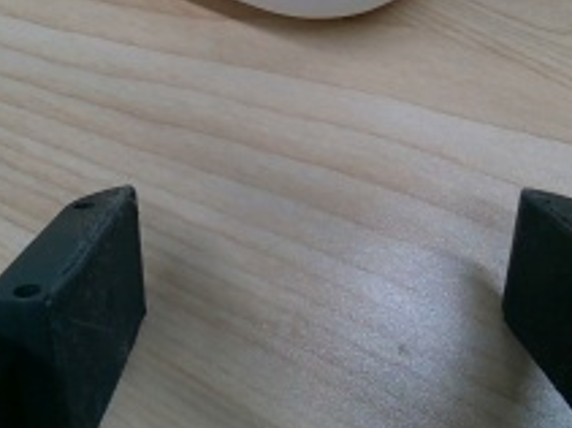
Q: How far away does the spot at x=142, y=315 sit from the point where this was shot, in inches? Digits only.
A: 4.0
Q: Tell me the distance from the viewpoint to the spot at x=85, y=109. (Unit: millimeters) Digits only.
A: 125
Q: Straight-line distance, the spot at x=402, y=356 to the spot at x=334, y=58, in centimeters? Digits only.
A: 6.8
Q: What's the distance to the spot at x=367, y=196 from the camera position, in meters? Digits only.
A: 0.116
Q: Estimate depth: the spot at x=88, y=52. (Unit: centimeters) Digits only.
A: 13.3
